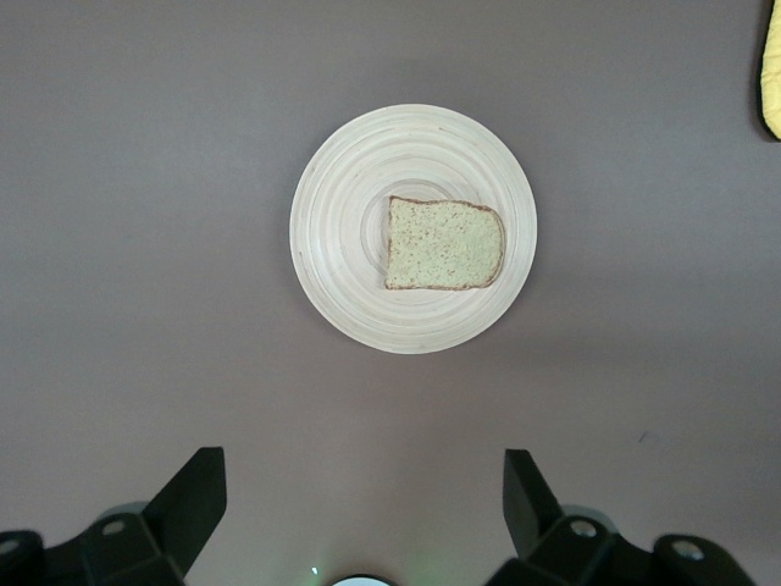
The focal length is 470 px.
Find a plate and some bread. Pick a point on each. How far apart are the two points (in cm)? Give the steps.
Plate: pixel (419, 151), depth ≈ 58.2 cm
Bread: pixel (446, 244), depth ≈ 59.1 cm
Difference in the image plane ≈ 11.8 cm
Depth difference = 59.1 − 58.2 = 0.9 cm
Total distance = √(difference in the image plane² + depth difference²) = √(11.8² + 0.9²) = 11.8 cm
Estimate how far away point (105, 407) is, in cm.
67.5
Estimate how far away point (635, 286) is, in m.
0.62
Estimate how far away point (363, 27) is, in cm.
57.7
